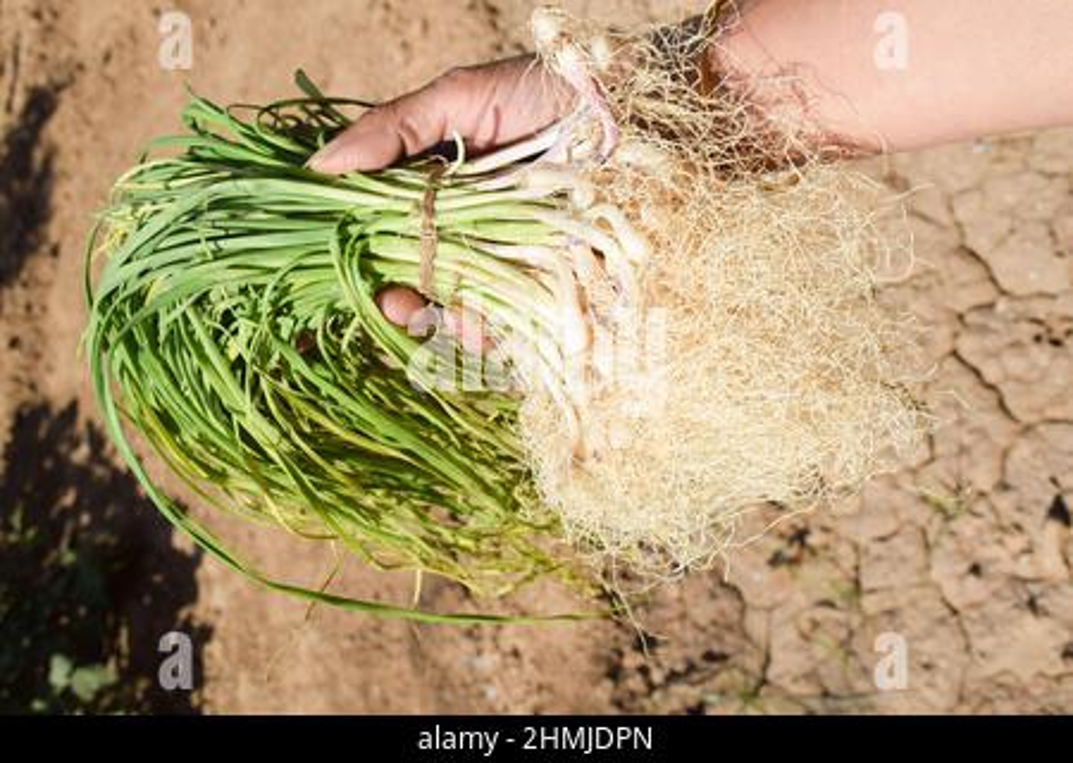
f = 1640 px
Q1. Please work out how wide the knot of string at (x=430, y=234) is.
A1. Around 0.6 cm.

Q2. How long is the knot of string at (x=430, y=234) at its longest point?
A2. Around 5.8 cm.

